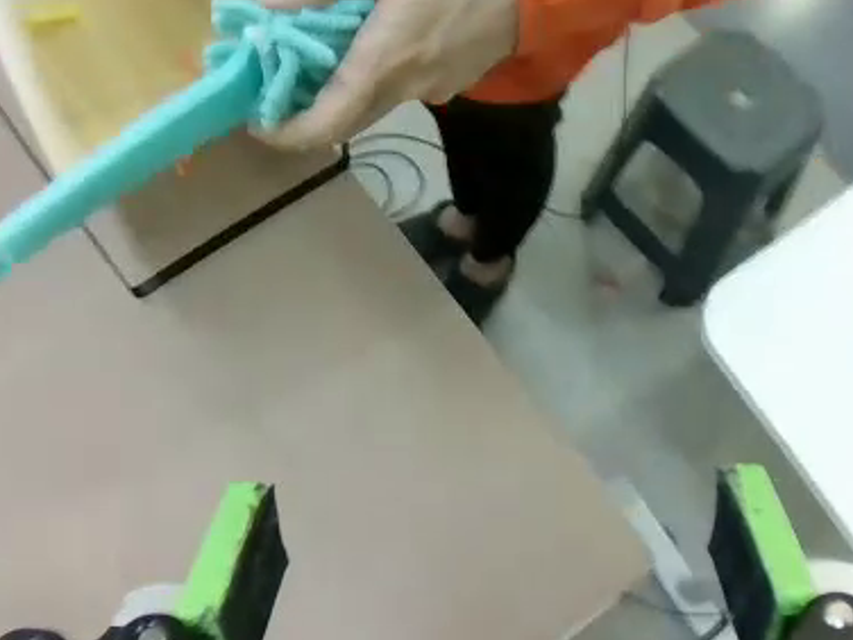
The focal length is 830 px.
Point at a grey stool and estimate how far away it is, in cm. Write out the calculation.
Position in the image: (727, 107)
Opposite edges: (636, 102), (753, 209)
Span in pixels = √((753 − 636)² + (209 − 102)²) = 159 px
Physical span ≈ 25.7 cm
Distance from the camera = focal length × physical span / span in pixels = 830 × 25.7 / 159 = 134.2 cm
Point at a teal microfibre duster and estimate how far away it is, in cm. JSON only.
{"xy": [273, 57], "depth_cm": 35.7}
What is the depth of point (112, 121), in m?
0.532
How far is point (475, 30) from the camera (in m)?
0.363
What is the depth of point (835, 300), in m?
0.593
